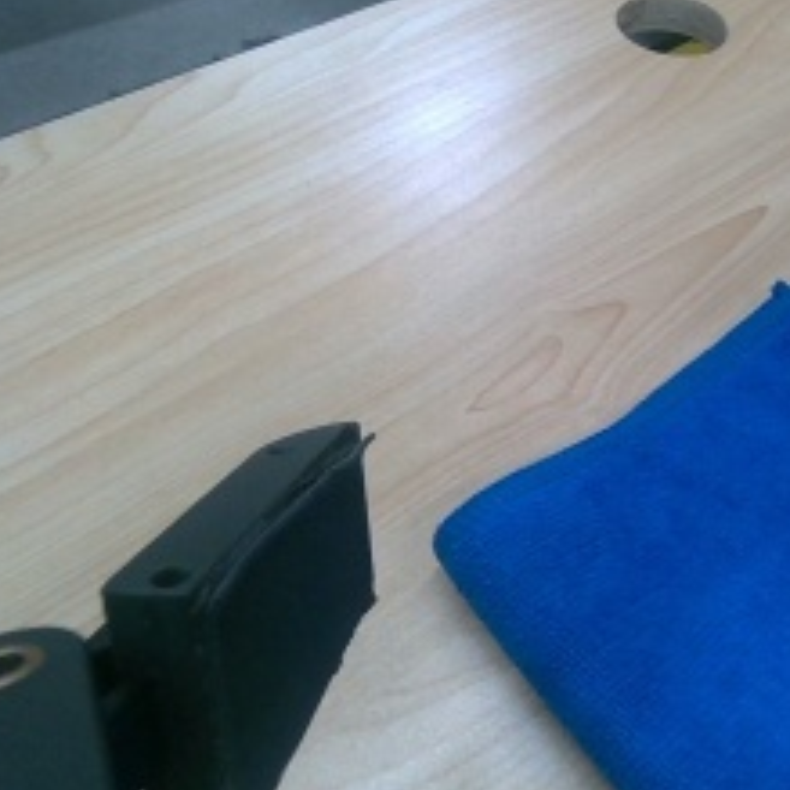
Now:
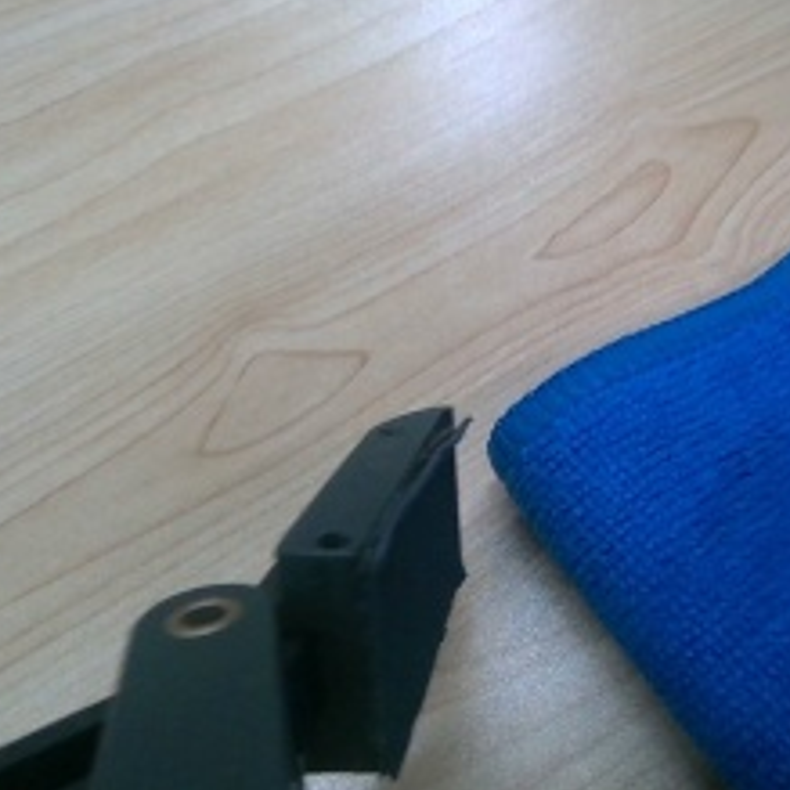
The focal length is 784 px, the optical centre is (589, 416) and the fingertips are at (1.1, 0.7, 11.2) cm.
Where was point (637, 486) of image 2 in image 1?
[523, 567]
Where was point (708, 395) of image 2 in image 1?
[574, 503]
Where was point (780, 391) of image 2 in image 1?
[626, 499]
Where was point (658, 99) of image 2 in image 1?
[555, 290]
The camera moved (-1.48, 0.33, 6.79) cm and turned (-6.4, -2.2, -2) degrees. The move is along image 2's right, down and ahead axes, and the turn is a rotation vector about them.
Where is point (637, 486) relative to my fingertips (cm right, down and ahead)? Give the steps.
In image 1: (523, 567)
Lens distortion: small
Without the rotation = (523, 567) rotated by (6.4, 2.2, 2) degrees = (550, 476)
Parallax in x = 550 - 637 = -87 px
Pixels from centre = 550 - 589 = -39 px
Depth = (focal length · move right - pixels from centre · move ahead) / parallax = (784 · (-1.48) - (-39) · 6.79) / (-87) = (-1160.32 - (-264.81)) / (-87) = -895.51 / (-87) = 10.3 cm
Right of the camera = (x - centre x) · depth / focal length = (637 - 589) · 10.3 / 784 = 0.6 cm
Down from the camera = (y - centre y) · depth / focal length = (486 - 416) · 10.3 / 784 = 0.9 cm
From the fingertips = (right, down, depth) - fingertips = (0.6, 0.9, 10.3) - (1.1, 0.7, 11.2) = (-0.5, 0.2, -0.9) cm
Between the fingers? yes
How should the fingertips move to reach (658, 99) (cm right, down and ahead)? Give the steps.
In image 1: (555, 290)
Lens distortion: small
Without the rotation = (555, 290) rotated by (6.4, 2.2, 2) degrees = (591, 198)
Parallax in y = 198 - 99 = 99 px
Pixels from centre = 198 - 416 = -218 px
Depth = (focal length · move down - pixels from centre · move ahead) / parallax = (784 · 0.33 - (-218) · 6.79) / 99 = (258.72 - (-1480.22)) / 99 = 1738.94 / 99 = 17.6 cm
Right of the camera = (x - centre x) · depth / focal length = (658 - 589) · 17.6 / 784 = 1.5 cm
Down from the camera = (y - centre y) · depth / focal length = (99 - 416) · 17.6 / 784 = -7.1 cm
From the fingertips = (right, down, depth) - fingertips = (1.5, -7.1, 17.6) - (1.1, 0.7, 11.2) = (0.4, -7.8, 6.4) cm
Between the fingers? no
